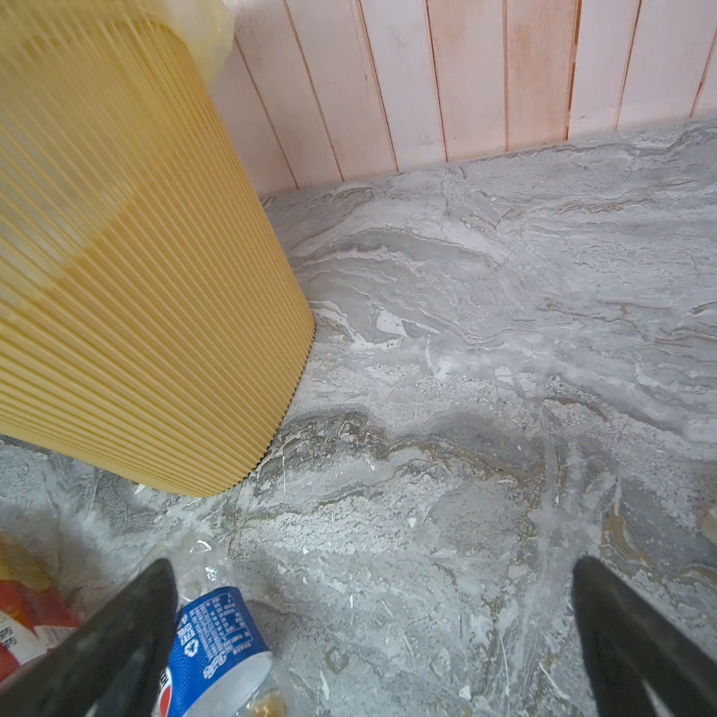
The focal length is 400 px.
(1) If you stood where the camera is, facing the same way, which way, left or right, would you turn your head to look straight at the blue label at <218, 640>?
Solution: left
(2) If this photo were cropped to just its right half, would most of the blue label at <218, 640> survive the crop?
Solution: no
